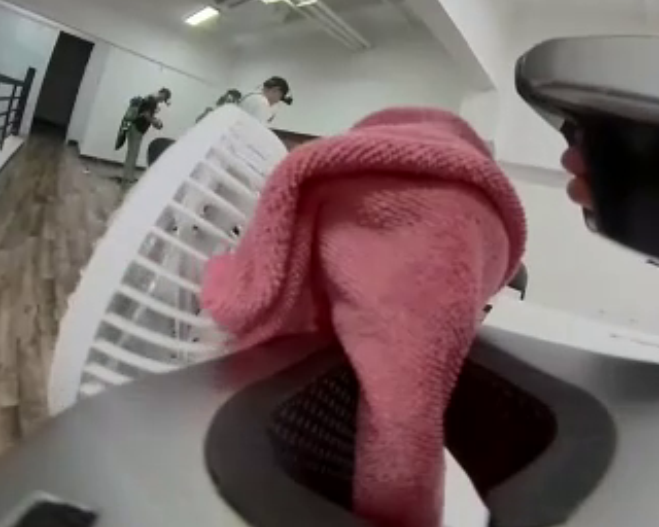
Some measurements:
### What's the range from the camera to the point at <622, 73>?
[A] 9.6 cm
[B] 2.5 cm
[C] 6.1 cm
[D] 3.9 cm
[C]

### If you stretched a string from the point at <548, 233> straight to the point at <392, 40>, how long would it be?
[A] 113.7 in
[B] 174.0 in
[A]

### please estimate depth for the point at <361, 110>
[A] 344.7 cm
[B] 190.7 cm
[A]

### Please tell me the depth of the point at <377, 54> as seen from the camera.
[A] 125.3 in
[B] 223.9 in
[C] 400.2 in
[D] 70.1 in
[A]

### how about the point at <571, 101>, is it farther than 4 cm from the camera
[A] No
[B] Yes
[B]

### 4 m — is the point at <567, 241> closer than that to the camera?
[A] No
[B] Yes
[B]

